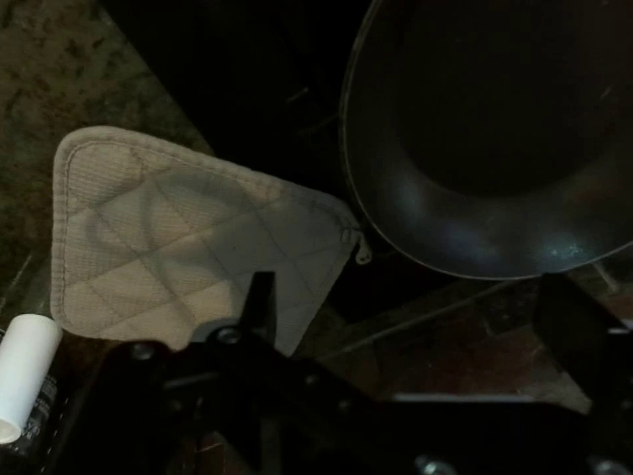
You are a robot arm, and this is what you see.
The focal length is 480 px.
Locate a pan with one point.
521,131

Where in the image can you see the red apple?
Not in view

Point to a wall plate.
No wall plate in view

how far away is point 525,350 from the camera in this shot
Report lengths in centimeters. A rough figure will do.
37

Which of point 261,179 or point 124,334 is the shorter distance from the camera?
point 261,179

